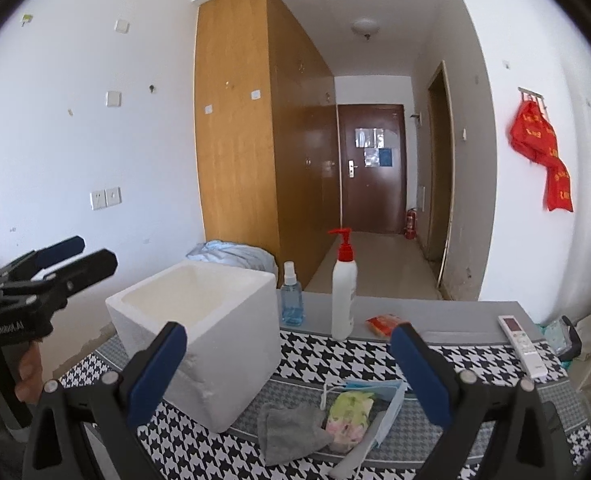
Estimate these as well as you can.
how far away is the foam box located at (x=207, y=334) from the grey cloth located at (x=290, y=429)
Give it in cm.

15.5 cm

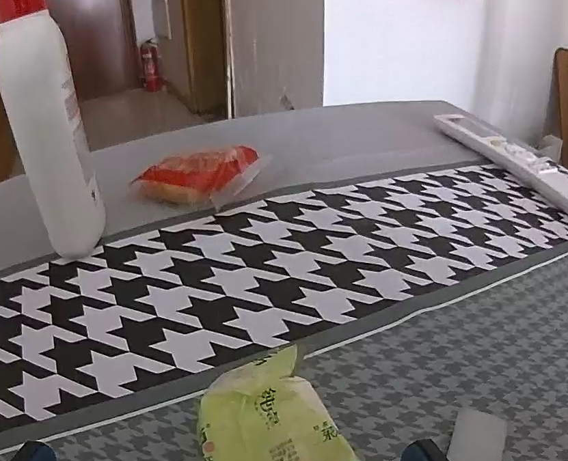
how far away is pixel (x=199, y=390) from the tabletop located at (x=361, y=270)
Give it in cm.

11.0 cm

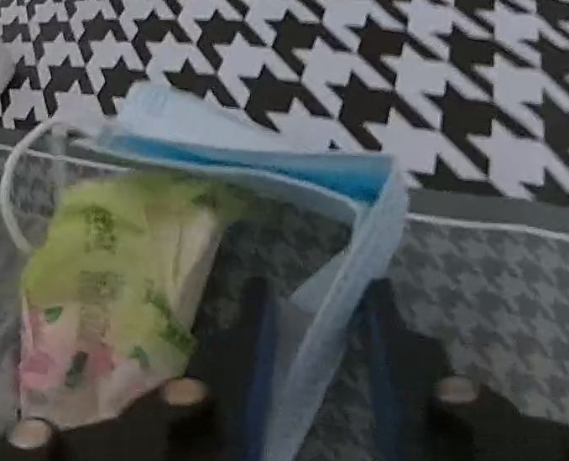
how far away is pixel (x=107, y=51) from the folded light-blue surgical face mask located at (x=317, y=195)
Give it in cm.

15.6 cm

